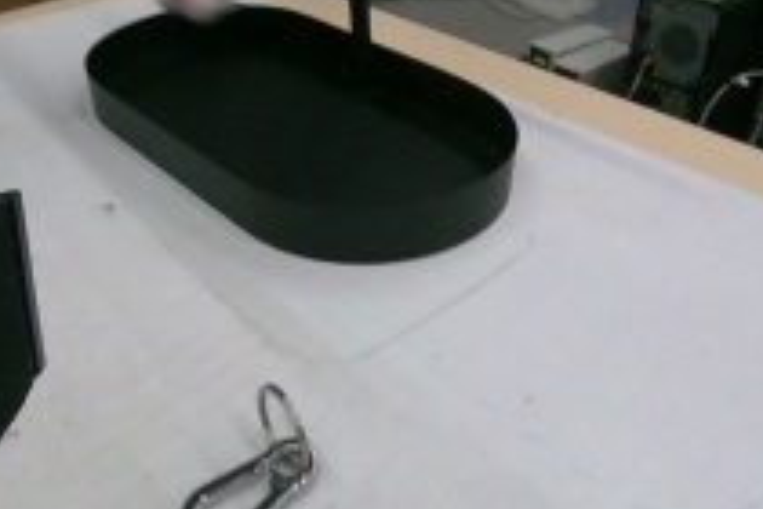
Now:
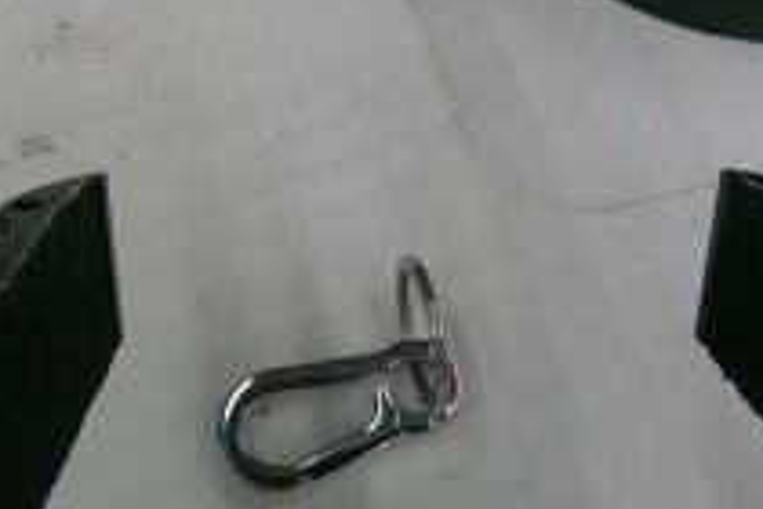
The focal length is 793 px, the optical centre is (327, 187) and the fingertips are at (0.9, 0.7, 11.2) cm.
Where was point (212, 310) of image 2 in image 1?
[154, 480]
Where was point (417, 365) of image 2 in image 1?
[288, 456]
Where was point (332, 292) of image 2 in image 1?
[223, 443]
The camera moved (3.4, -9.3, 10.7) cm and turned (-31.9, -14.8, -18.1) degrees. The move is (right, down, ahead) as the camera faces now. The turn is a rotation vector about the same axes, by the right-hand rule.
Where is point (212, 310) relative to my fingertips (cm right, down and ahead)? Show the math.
In image 1: (154, 480)
Lens distortion: small
Corrected for the turn = (154, 480) rotated by (31.9, 14.8, 18.1) degrees = (357, -5)
Disparity in y = -5 - 310 = -315 px
Pixels from centre = -5 - 187 = -192 px
Depth = (focal length * move down - pixels from centre * move ahead) / disparity = (793 * (-9.3) - (-192) * 10.7) / (-315) = (-7374.9 - (-2054.4)) / (-315) = -5320.5 / (-315) = 16.9 cm
Right of the camera = (x - centre x) * depth / focal length = (212 - 327) * 16.9 / 793 = -2.5 cm
Down from the camera = (y - centre y) * depth / focal length = (310 - 187) * 16.9 / 793 = 2.6 cm
Offset = (right, down, depth) - fingertips = (-2.5, 2.6, 16.9) - (0.9, 0.7, 11.2) = (-3.4, 1.9, 5.7) cm
Between the fingers? no
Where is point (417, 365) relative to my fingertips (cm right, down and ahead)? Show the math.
In image 1: (288, 456)
Lens distortion: small
Corrected for the turn = (288, 456) rotated by (31.9, 14.8, 18.1) degrees = (485, 15)
Disparity in y = 15 - 365 = -350 px
Pixels from centre = 15 - 187 = -172 px
Depth = (focal length * move down - pixels from centre * move ahead) / disparity = (793 * (-9.3) - (-172) * 10.7) / (-350) = (-7374.9 - (-1840.4)) / (-350) = -5534.5 / (-350) = 15.8 cm
Right of the camera = (x - centre x) * depth / focal length = (417 - 327) * 15.8 / 793 = 1.8 cm
Down from the camera = (y - centre y) * depth / focal length = (365 - 187) * 15.8 / 793 = 3.5 cm
Offset = (right, down, depth) - fingertips = (1.8, 3.5, 15.8) - (0.9, 0.7, 11.2) = (0.9, 2.8, 4.6) cm
Between the fingers? no
